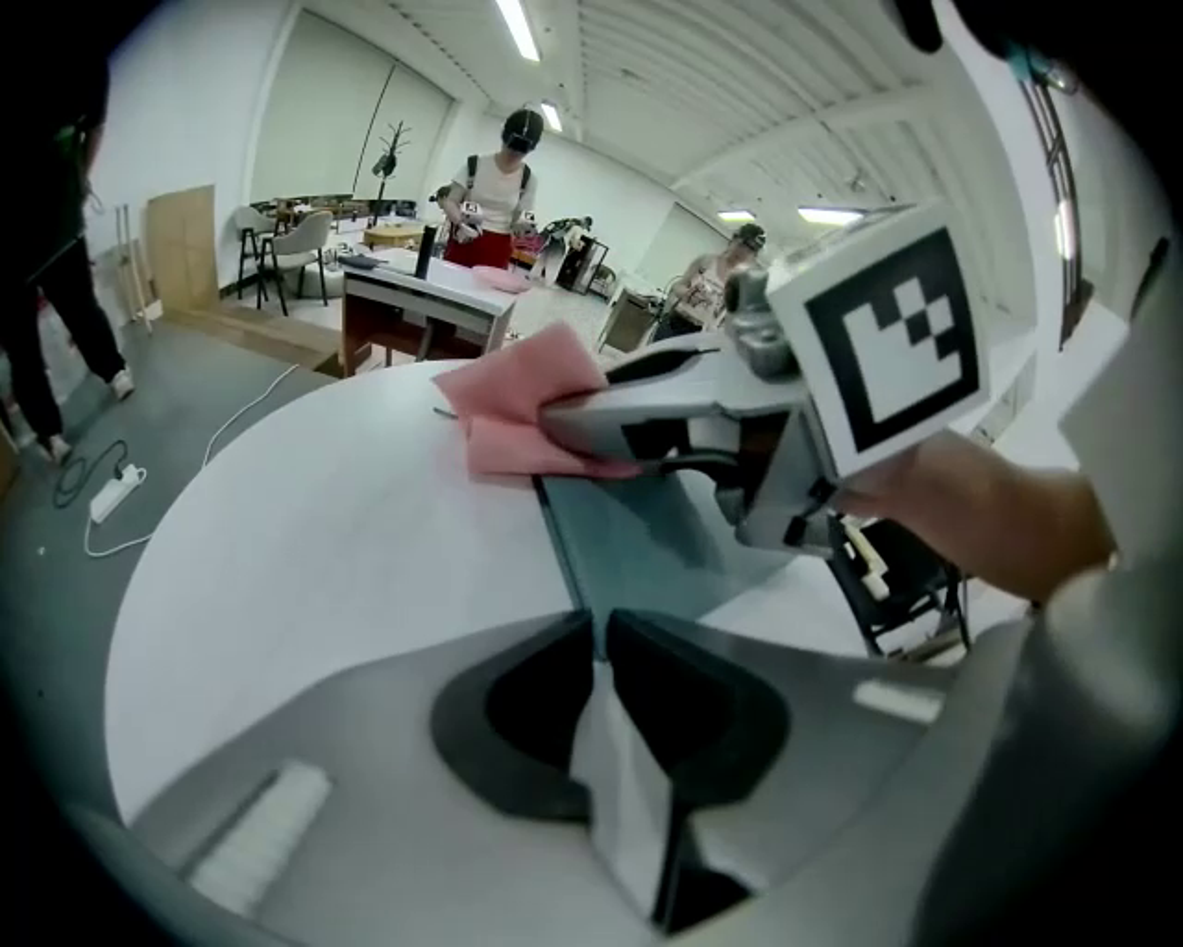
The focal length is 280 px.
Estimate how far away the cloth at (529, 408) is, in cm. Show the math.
True size ~ 7.4 cm
Endpoints: (504, 347), (556, 474)
Size in pixels = sqrt((556 - 504)**2 + (474 - 347)**2) = 137 px
Depth = focal length * true size / size in pixels = 280 * 7.4 / 137 = 15.1 cm
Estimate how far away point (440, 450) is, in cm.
14.5
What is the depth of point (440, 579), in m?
0.103
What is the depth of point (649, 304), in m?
2.771
